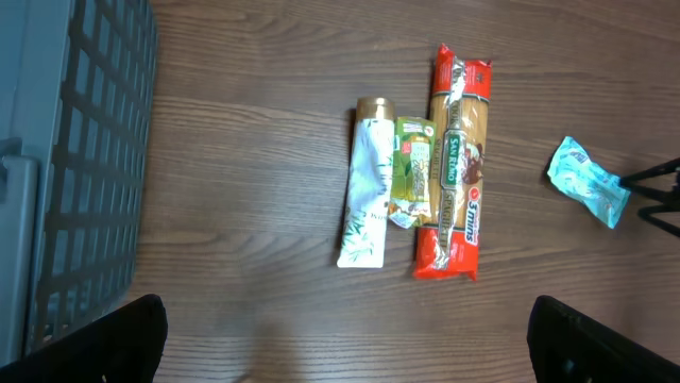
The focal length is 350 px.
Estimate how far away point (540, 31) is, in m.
0.543
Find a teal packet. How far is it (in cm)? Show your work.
Pixel: (579, 177)
Edges: (555, 155), (621, 211)
Apparent span = √((621 - 555)² + (211 - 155)²) = 87 px
Actual span ≈ 12.8 cm
Distance = focal length × actual span / apparent span = 350 × 12.8 / 87 = 51.5 cm
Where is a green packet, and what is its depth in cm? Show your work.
Pixel: (409, 212)
Edges: (408, 228), (415, 118)
Apparent span = √((415 - 408)² + (228 - 118)²) = 110 px
Actual span ≈ 14.0 cm
Distance = focal length × actual span / apparent span = 350 × 14.0 / 110 = 44.5 cm
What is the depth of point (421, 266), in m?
0.442
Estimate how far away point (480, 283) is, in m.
0.486
